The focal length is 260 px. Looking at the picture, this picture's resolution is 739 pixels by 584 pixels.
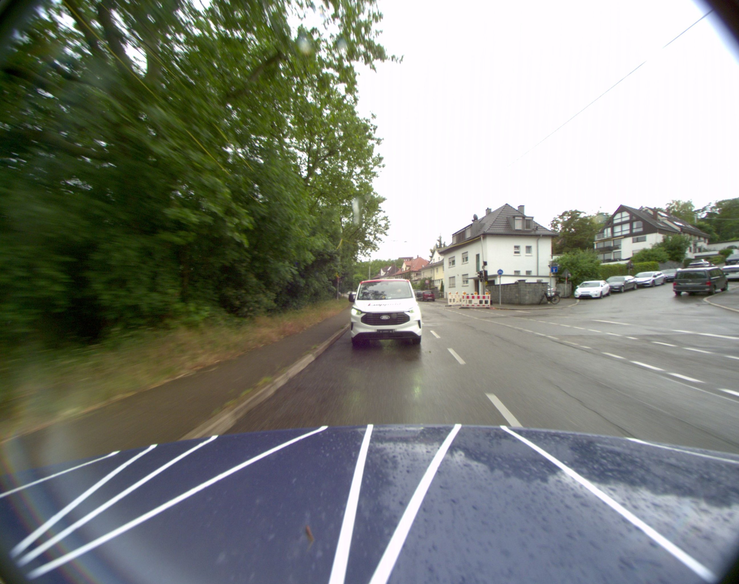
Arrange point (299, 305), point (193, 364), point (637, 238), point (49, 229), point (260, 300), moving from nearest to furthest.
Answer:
1. point (49, 229)
2. point (193, 364)
3. point (260, 300)
4. point (299, 305)
5. point (637, 238)

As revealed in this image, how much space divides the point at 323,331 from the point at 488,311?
13.3 m

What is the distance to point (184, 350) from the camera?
520 cm

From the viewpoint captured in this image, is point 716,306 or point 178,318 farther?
point 716,306

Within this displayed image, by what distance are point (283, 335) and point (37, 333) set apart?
4759 mm

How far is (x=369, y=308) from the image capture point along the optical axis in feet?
24.1

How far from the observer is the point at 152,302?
521 centimetres

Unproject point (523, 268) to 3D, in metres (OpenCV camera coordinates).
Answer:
(17.42, -3.04, 29.69)

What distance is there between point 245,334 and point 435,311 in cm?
1493

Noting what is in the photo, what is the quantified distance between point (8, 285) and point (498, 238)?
33.0 metres

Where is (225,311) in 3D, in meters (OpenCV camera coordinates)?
(-4.92, 0.55, 8.79)

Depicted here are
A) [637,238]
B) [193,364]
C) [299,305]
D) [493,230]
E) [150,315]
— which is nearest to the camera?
[193,364]

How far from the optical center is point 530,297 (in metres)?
19.8

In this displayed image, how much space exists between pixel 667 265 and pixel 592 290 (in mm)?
26280

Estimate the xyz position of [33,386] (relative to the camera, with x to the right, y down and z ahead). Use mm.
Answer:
(-4806, 1299, 3692)

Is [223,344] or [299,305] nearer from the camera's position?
[223,344]

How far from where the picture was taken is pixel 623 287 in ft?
81.8

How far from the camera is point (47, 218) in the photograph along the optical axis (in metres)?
3.80

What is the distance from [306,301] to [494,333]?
10753 millimetres

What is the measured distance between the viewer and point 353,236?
34.8 m

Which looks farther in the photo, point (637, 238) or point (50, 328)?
point (637, 238)

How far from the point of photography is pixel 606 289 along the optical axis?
2265cm

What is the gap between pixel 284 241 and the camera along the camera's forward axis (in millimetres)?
7943
